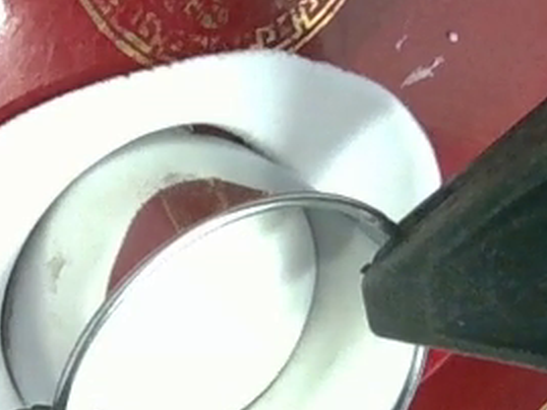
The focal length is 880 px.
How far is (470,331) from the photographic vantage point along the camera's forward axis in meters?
0.142

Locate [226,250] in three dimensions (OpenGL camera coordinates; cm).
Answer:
(-0.9, -0.8, -16.0)

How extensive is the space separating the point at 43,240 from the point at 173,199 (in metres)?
0.024

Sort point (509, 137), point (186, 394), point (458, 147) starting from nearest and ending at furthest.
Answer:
point (509, 137) < point (186, 394) < point (458, 147)

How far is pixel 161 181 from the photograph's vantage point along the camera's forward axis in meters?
0.155

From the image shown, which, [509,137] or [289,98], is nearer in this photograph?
[509,137]

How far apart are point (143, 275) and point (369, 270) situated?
0.120ft

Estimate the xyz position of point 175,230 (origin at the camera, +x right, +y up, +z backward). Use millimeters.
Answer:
(-17, -4, -150)

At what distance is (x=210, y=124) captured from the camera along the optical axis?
0.161 m

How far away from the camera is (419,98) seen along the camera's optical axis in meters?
0.200

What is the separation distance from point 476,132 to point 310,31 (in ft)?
0.192

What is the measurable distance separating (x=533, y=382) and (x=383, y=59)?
0.089 meters

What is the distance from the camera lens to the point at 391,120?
0.611 feet

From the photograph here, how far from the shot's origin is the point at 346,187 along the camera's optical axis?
0.182m

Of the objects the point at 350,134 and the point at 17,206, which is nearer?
the point at 17,206

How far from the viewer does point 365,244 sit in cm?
17.4

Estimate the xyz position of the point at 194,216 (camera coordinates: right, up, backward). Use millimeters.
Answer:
(-14, -2, -152)

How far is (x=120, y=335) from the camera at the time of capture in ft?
0.496

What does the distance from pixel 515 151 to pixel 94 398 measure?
78mm

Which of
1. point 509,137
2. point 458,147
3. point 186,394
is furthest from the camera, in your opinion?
point 458,147

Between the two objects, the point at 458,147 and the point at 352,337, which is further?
the point at 458,147

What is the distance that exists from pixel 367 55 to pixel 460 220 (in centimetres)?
6.4

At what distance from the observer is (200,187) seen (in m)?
0.157
